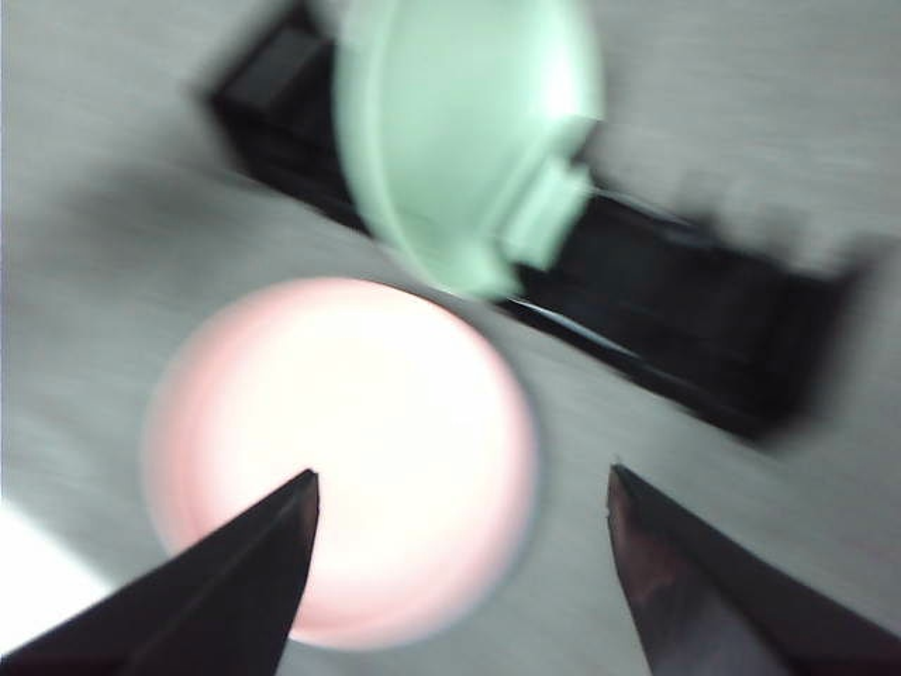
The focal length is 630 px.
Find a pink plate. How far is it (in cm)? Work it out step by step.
Location: (339, 449)
Edges: (186, 345), (507, 570)
Span in pixels = √((507 − 186)² + (570 − 345)²) = 392 px
Real span ≈ 25.3 cm
Distance from the camera = focal length × real span ÷ span in pixels = 630 × 25.3 ÷ 392 = 40.7 cm
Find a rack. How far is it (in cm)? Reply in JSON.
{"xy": [690, 323], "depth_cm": 38.8}
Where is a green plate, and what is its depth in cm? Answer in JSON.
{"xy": [466, 133], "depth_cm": 37.1}
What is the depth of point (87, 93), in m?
0.516
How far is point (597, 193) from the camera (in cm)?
42.6
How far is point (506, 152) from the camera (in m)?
0.406
